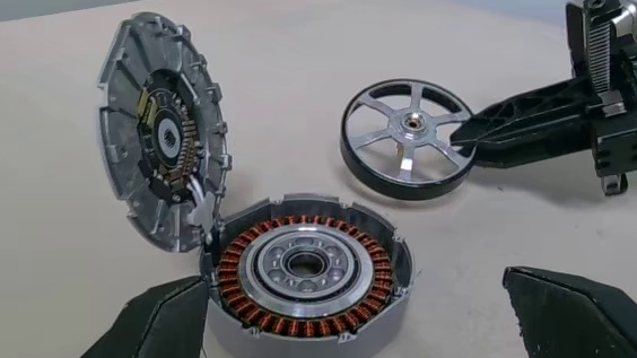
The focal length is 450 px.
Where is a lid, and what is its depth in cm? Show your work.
Position in the image: (163, 128)
Opposite edges: (146, 12), (179, 250)
Size in the image = sqrt((179 - 146)^2 + (250 - 12)^2) = 240 px
True size: about 7.1 cm
Depth = focal length * true size / size in the image = 450 * 7.1 / 240 = 13.3 cm
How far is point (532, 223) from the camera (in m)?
0.238
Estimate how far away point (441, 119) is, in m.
0.252
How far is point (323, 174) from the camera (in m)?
0.260
